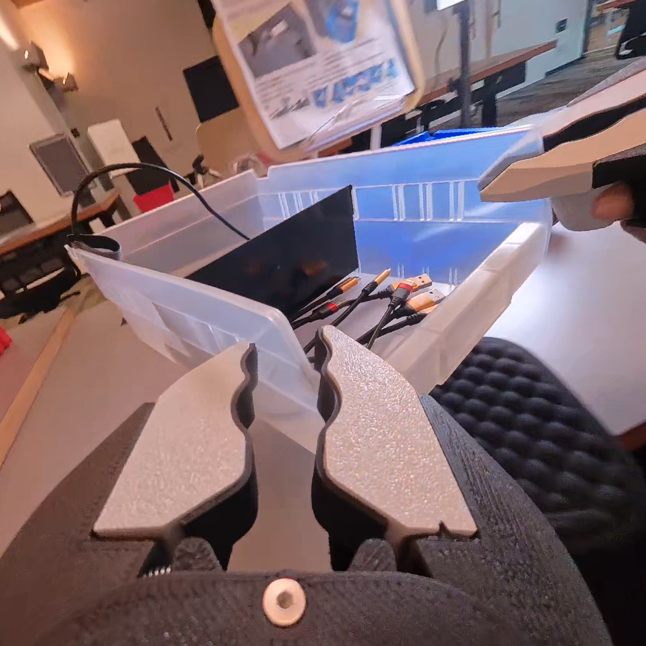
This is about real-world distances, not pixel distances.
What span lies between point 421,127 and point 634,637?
2.696 meters

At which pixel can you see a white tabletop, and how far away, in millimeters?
(617, 304), 343 millimeters

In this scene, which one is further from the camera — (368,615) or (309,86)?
(309,86)

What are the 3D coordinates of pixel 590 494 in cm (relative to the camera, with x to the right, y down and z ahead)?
(13.9, 9.3, 19.5)

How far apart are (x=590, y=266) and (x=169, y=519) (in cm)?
46.0

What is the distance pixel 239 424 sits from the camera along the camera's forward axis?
0.081 m

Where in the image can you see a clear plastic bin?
(184,308)

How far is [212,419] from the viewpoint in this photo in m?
0.082

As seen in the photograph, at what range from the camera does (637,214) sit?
22.0 cm

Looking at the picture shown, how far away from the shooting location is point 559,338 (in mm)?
324

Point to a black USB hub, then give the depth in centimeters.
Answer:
(289, 254), 26.9 centimeters

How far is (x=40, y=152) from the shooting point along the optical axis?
2115 millimetres

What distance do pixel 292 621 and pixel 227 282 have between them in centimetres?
21.1

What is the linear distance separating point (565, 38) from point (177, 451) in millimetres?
7454

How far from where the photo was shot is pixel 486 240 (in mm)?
266

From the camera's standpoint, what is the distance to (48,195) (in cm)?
379.2

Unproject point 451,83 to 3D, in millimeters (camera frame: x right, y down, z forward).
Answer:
(629, -1211, 2064)

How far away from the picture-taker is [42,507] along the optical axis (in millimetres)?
57
